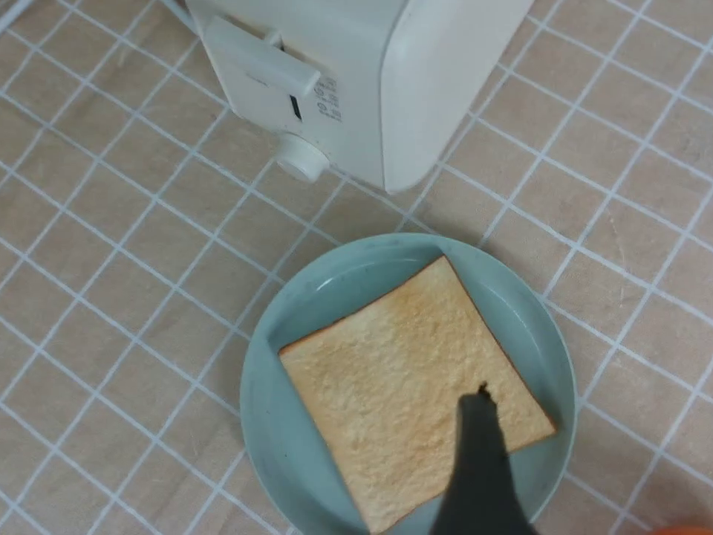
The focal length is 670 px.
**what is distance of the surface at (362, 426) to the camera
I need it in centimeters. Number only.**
36.4

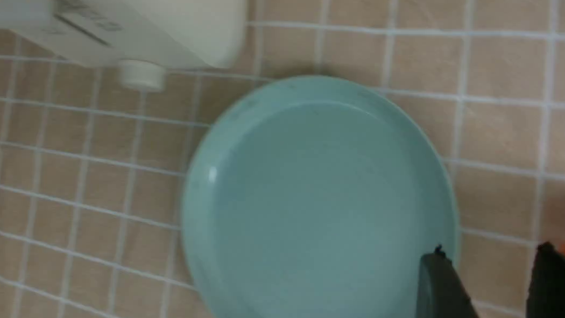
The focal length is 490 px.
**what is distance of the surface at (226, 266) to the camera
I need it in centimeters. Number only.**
35.3

